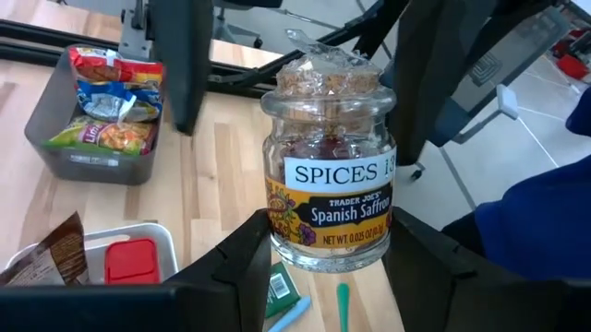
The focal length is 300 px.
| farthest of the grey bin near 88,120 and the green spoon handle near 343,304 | the green spoon handle |
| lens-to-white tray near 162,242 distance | 33.1 cm |
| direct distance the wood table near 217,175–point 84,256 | 22.7 cm |
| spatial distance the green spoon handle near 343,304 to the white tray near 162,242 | 27.9 cm |
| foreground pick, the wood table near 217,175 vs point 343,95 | point 343,95 |
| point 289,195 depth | 8.4 cm |
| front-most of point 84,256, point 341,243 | point 341,243 |
